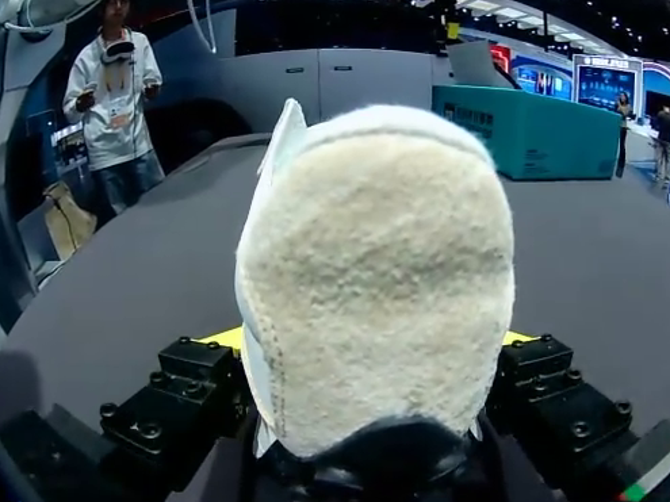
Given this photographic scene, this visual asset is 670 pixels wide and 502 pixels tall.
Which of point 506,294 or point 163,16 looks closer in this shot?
point 506,294

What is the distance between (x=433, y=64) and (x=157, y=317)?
9.248 ft

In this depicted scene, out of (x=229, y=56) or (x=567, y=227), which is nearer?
(x=567, y=227)

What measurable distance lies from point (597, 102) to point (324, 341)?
6527 millimetres

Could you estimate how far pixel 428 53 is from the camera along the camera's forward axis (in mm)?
2120

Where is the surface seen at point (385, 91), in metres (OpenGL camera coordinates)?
(0.418, 1.403, -2.222)

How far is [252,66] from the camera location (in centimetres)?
203.7

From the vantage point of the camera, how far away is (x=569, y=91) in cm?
354.5

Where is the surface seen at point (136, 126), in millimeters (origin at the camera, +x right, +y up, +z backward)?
(-1012, 574, -1074)

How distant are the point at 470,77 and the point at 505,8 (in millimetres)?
5317

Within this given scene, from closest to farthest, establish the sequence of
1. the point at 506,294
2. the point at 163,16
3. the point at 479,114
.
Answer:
1. the point at 506,294
2. the point at 479,114
3. the point at 163,16

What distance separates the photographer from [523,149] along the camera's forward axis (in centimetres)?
33.7

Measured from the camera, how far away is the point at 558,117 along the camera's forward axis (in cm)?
30.5

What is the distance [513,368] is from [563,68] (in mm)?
6463

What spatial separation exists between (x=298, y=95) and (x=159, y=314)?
2.44 metres

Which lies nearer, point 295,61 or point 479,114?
point 479,114

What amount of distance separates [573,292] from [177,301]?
29.2 centimetres

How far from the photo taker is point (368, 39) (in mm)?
2071

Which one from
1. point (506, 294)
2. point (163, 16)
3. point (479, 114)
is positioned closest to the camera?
point (506, 294)

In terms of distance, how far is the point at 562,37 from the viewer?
315.1 centimetres

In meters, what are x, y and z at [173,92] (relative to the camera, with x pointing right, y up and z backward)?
(-1.537, 1.388, -2.046)

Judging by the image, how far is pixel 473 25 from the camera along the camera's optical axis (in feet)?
11.10

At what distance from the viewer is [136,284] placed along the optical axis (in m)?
0.21
